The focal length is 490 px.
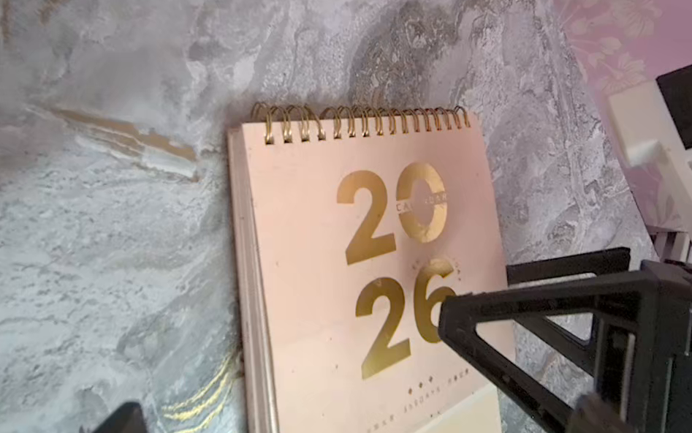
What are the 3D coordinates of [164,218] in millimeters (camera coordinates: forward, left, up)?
(180, 65, 0)

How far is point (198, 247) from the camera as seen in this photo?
7.39 inches

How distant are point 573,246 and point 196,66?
0.30 m

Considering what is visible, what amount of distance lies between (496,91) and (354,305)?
17.6 centimetres

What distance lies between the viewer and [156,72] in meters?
0.18

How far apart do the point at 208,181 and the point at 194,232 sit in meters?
0.02

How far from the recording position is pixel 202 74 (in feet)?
0.61

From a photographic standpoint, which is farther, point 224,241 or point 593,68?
point 593,68

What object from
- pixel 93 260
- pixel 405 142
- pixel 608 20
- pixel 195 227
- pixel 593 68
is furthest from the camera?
pixel 593 68

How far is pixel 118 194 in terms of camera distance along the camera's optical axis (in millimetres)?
170

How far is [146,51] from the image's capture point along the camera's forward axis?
0.573 ft

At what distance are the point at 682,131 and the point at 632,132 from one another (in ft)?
0.06

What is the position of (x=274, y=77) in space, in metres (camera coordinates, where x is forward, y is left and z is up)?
(0.208, 0.031, 0.057)

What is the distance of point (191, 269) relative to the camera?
18.6 cm

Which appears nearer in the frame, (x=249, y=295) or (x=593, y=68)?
(x=249, y=295)

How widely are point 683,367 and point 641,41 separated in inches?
14.18

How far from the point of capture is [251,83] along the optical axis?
0.660 ft

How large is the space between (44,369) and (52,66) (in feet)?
0.29

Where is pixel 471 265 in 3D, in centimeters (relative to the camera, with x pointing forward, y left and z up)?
(26.5, -6.7, -2.3)

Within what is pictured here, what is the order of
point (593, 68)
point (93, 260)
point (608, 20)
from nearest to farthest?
point (93, 260) < point (608, 20) < point (593, 68)

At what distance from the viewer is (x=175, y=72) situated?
0.594 feet

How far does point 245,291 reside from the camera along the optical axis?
0.20 metres

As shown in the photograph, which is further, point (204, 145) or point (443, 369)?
point (443, 369)
